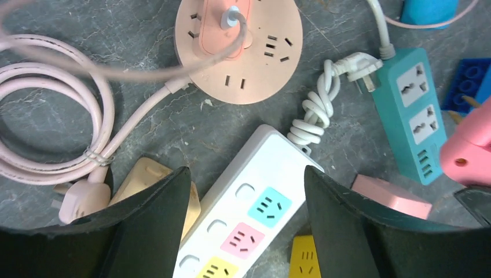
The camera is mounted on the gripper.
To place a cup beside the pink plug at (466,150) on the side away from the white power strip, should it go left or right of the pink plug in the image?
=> right
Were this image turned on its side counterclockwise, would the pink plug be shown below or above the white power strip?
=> above
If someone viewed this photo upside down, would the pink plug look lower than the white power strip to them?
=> yes
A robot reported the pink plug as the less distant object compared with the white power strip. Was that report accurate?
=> yes
